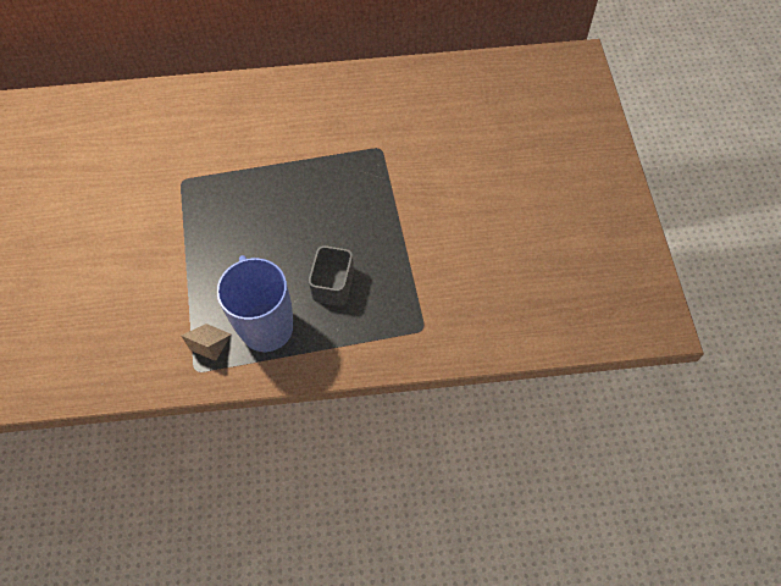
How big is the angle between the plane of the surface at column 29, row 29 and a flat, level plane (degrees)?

90 degrees

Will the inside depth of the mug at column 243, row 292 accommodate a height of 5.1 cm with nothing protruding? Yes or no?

yes

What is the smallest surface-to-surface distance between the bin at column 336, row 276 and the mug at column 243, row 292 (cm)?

3.5 cm

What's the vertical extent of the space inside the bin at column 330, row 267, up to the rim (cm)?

4.3 cm

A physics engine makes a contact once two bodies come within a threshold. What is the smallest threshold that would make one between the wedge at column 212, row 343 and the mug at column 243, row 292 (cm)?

1.2 cm

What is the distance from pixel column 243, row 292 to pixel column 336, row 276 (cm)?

13.8 cm

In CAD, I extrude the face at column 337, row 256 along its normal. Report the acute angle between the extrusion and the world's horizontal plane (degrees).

0 degrees

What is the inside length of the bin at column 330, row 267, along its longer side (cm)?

6.1 cm

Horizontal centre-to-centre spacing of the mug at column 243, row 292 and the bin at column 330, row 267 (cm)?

11.4 cm

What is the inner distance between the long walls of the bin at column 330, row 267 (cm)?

4.6 cm

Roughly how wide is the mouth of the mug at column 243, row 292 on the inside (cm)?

8.3 cm

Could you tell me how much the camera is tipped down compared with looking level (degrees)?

62 degrees

